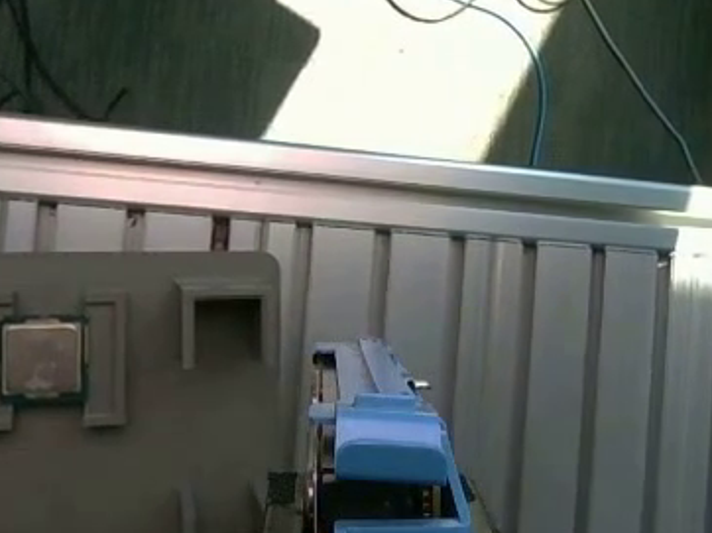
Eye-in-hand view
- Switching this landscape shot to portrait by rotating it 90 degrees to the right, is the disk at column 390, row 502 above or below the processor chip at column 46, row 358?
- below
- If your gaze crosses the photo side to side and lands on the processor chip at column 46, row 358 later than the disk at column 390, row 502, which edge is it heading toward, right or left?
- left
